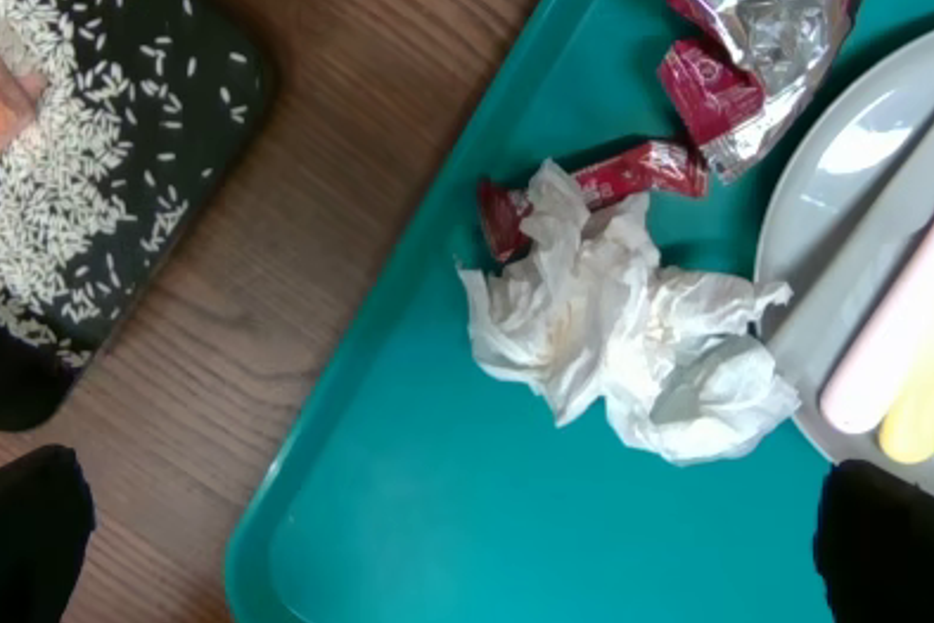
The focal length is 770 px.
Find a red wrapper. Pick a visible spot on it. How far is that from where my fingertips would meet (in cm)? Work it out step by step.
Where the fingertips would meet: at (447, 490), depth ≈ 9.5 cm
Red wrapper: at (714, 93), depth ≈ 24.7 cm
Ahead = object depth − fingertip depth = 24.7 − 9.5 = 15.2 cm
Right of the fingertips ≈ 8.4 cm
Down from the fingertips ≈ -7.4 cm
Straight-line distance = √(ahead² + right² + down²) = √(15.2² + 8.4² + (-7.4)²) = 18.9 cm
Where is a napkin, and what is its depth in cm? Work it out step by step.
Location: (598, 325)
Edge pixels: (522, 259), (777, 423)
Size in pixels = √((777 − 522)² + (423 − 259)²) = 303 px
Physical size ≈ 9.9 cm
Distance = focal length × physical size ÷ size in pixels = 770 × 9.9 ÷ 303 = 25.2 cm
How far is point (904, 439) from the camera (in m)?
0.28
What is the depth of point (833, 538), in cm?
9.3
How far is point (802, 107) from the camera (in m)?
0.25
